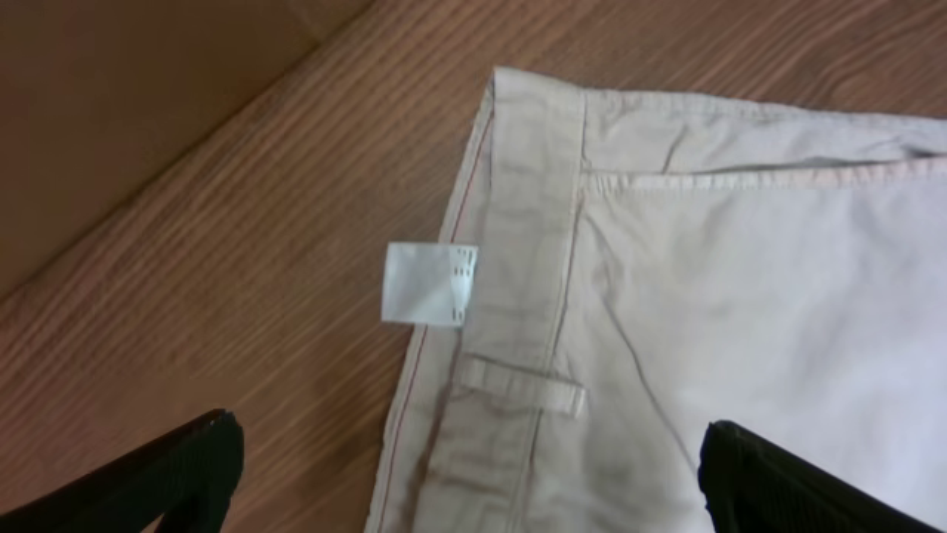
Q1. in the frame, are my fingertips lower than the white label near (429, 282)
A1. Yes.

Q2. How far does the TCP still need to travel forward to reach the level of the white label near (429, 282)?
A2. 12.9 cm ahead.

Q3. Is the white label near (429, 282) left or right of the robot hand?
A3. Confirmed: left.

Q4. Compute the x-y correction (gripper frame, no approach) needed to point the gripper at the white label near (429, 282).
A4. Shift 2.1 cm to the left and 3.3 cm down.

